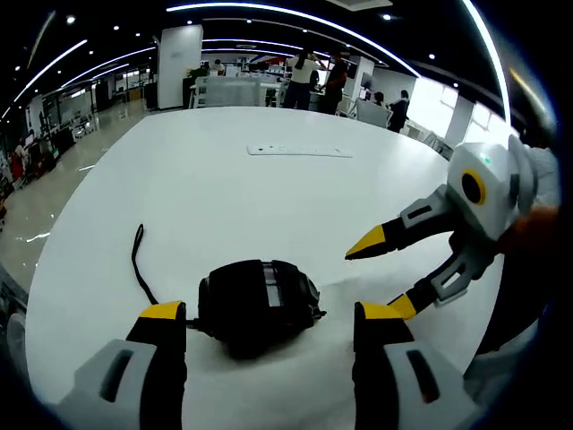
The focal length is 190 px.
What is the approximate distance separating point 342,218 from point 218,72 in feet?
19.023

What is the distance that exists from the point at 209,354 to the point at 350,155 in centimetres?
56.7

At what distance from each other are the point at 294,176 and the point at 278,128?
32.6 centimetres

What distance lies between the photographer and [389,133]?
1080mm

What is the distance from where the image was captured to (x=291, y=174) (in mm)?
369

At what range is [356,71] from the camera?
2.995 metres

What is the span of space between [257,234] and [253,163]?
195 millimetres

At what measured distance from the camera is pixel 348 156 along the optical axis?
506mm

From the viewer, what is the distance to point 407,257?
0.248 meters

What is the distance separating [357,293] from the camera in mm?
197

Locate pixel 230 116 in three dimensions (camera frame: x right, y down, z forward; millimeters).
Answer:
(-191, -401, 663)

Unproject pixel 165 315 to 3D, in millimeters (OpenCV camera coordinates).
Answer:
(-60, 52, 78)

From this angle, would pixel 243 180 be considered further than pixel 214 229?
Yes

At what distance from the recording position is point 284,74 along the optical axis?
14.880 ft

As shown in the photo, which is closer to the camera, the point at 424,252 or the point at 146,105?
the point at 424,252

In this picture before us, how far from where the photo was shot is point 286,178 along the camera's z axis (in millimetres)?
354

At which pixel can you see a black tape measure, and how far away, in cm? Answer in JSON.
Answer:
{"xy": [258, 305], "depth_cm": 9.7}
